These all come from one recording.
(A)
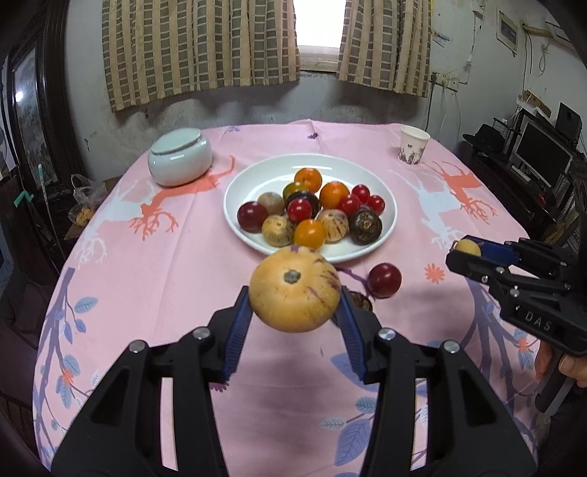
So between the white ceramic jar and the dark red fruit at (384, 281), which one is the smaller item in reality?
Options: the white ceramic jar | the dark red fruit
the dark red fruit
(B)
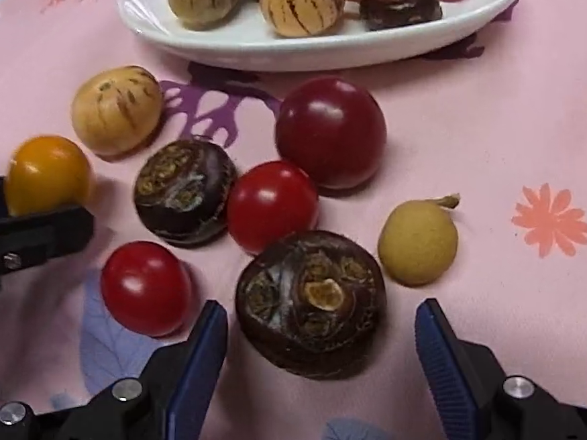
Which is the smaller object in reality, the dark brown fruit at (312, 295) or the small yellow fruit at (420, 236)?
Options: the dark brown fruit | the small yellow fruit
the small yellow fruit
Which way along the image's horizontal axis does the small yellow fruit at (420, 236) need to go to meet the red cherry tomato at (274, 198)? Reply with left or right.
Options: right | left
left
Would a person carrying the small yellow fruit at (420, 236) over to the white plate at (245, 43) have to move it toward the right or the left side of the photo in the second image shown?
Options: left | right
left
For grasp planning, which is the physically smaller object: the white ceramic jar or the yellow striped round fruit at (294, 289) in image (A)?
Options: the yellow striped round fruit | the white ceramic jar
the yellow striped round fruit
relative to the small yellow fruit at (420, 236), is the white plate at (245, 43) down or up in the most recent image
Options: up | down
up
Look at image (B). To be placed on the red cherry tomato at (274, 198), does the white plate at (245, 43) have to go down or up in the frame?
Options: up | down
down
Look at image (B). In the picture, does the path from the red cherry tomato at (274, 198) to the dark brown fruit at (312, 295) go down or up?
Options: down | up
down
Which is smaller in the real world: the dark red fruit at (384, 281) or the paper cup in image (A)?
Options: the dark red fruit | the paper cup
the dark red fruit
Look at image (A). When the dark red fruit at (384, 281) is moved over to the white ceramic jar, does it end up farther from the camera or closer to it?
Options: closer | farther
farther
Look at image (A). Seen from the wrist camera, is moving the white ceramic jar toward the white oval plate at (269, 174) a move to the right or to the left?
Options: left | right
right
